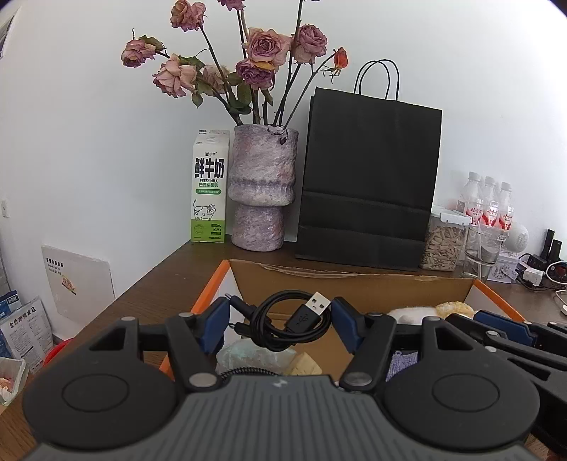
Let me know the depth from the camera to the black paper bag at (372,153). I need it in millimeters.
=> 449 millimeters
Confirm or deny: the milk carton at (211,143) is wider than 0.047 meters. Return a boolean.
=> True
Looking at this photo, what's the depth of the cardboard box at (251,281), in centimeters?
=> 29.7 centimeters
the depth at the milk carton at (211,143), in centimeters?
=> 48.9 centimeters
